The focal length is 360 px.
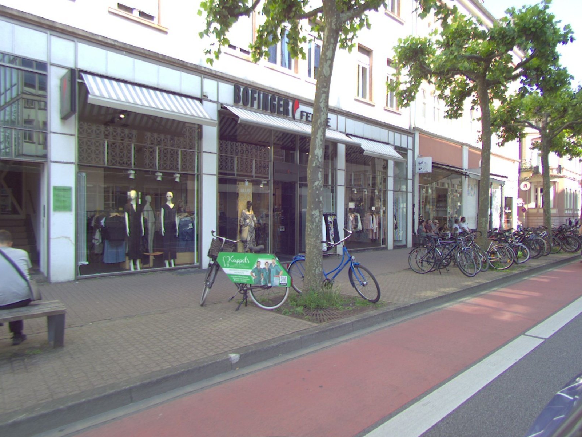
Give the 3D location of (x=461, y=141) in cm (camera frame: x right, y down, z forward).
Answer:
(985, -431, 2120)

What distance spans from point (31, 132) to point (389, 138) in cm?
1298

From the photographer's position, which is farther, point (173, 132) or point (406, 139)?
point (406, 139)

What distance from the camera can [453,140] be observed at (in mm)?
20559

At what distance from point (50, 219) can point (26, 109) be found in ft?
7.08

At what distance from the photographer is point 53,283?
731 centimetres

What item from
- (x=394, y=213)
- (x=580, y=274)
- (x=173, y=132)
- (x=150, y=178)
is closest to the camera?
(x=580, y=274)

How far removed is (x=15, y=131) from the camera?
272 inches

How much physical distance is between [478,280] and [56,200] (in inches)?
370

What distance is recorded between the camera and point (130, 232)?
28.8 feet

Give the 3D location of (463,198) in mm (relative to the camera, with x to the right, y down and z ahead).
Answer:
(10077, -1150, 21478)

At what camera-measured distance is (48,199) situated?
284 inches

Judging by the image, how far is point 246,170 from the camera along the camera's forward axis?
24812mm

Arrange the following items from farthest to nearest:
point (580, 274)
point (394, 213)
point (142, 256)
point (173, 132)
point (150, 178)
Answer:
point (150, 178) > point (394, 213) > point (173, 132) > point (580, 274) > point (142, 256)

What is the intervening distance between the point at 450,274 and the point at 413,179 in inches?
341

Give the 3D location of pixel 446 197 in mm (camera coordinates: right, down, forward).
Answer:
(9677, -1285, 22920)

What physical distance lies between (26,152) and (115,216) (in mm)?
2480

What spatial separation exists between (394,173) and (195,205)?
1062cm

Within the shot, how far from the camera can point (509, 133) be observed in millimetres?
18232

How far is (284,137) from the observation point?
12944 mm

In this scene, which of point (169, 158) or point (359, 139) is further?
point (169, 158)

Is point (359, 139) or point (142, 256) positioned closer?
point (142, 256)

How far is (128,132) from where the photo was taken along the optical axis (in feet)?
44.6
